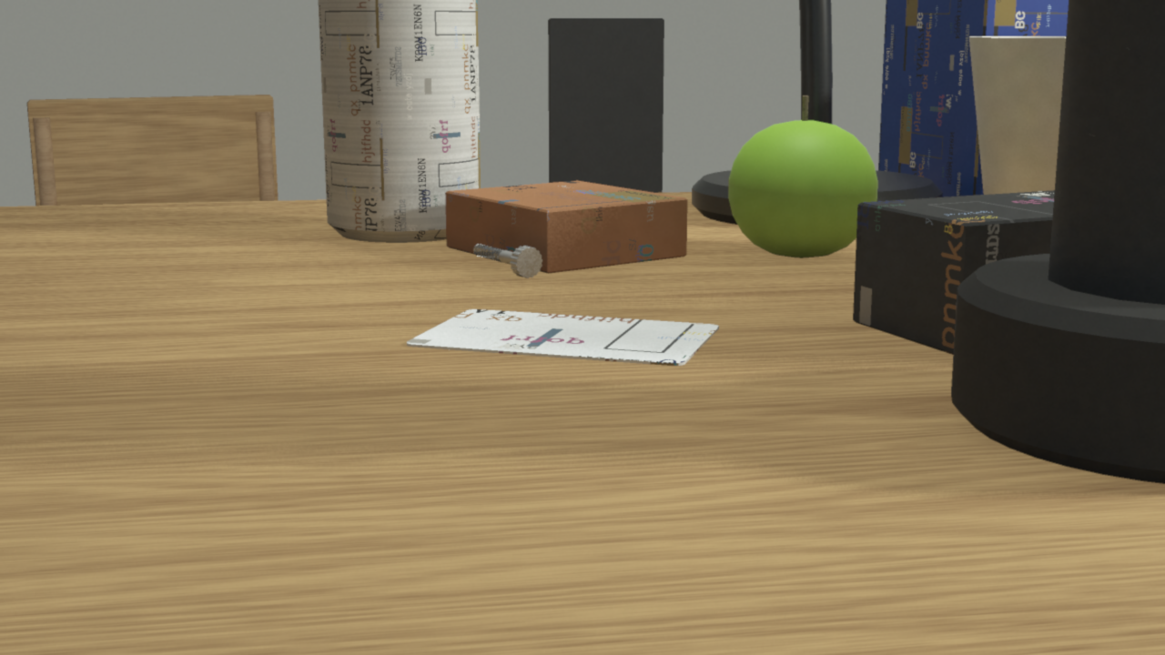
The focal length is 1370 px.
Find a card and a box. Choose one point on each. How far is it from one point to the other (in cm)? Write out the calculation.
Card: pixel (569, 337), depth ~ 42.0 cm
Box: pixel (570, 223), depth ~ 53.2 cm
Difference in the image plane ~ 4.3 cm
Depth difference = 53.2 - 42.0 = 11.2 cm
Total distance = sqrt(difference in the image plane**2 + depth difference**2) = sqrt(4.3**2 + 11.2**2) = 12.0 cm
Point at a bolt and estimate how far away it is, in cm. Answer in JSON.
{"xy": [519, 260], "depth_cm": 51.8}
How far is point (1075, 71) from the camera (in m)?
0.309
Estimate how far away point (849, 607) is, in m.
0.227
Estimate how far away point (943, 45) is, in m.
0.712
